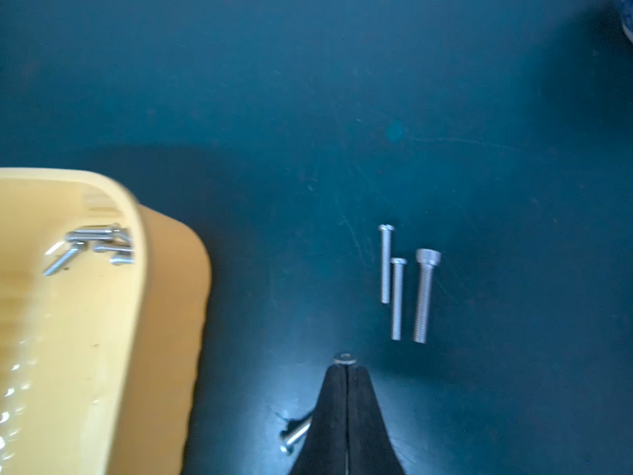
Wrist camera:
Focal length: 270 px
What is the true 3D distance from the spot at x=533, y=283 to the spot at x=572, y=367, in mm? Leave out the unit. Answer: 43
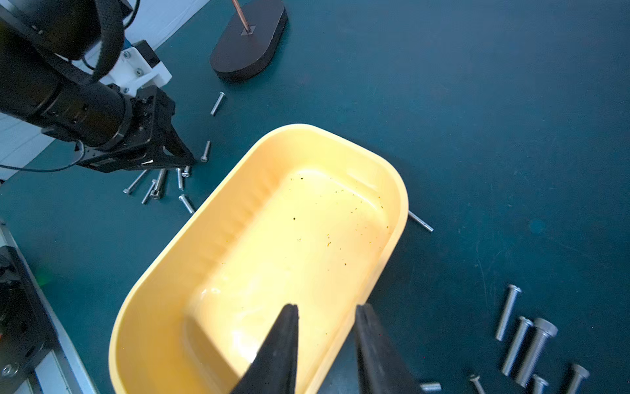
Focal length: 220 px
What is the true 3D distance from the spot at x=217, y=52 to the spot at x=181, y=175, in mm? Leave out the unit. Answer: 253
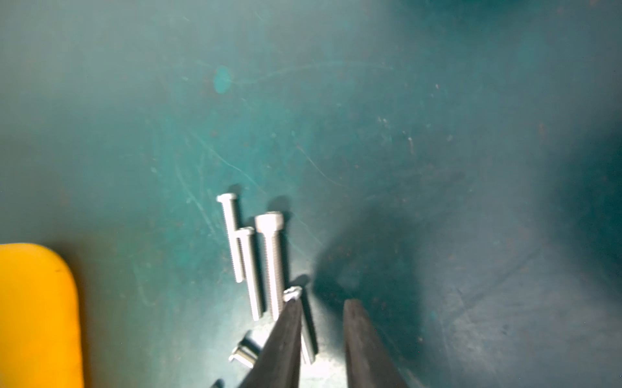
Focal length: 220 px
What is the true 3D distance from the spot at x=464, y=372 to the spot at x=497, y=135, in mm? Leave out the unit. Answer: 94
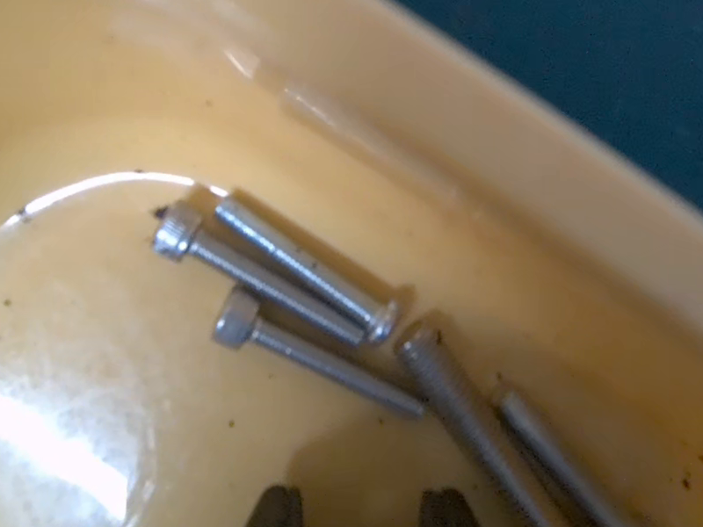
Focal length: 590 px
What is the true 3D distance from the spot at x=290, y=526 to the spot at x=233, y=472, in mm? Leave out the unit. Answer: 18
